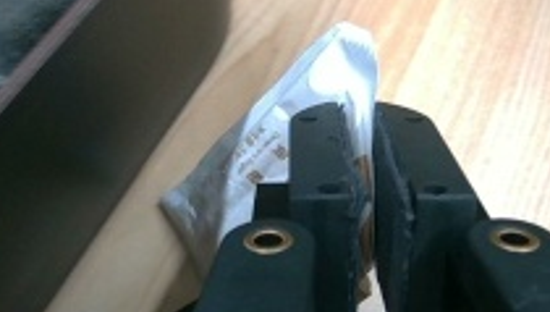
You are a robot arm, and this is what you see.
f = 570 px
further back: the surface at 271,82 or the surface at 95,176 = The surface at 271,82
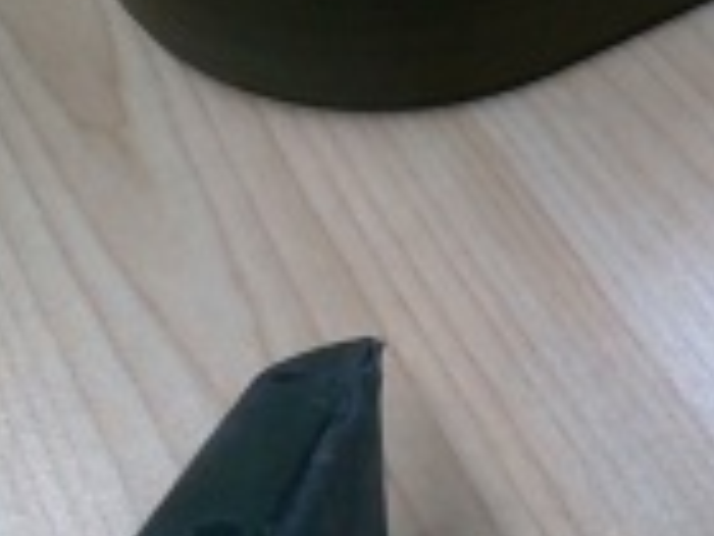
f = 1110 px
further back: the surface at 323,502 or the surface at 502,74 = The surface at 502,74
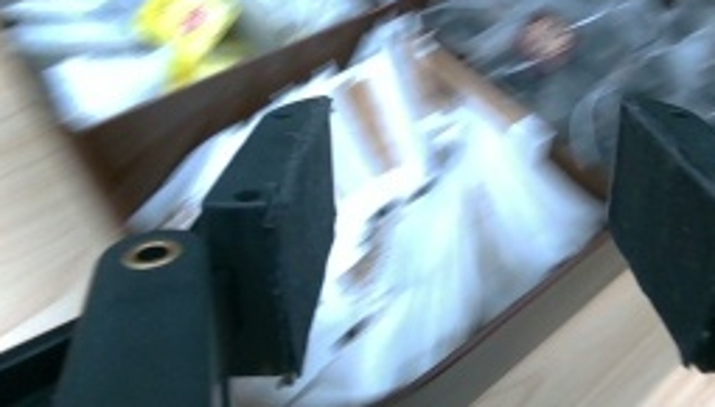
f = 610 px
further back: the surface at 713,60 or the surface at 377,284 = The surface at 713,60
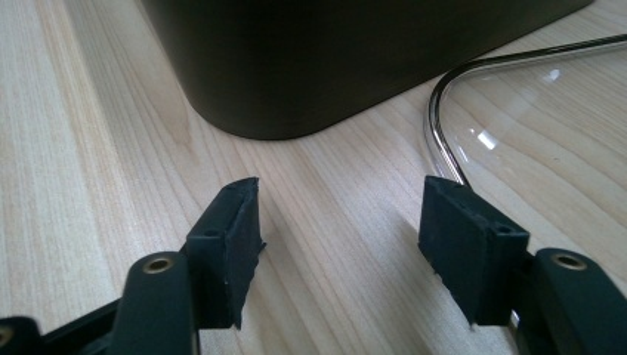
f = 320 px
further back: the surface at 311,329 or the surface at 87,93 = The surface at 87,93
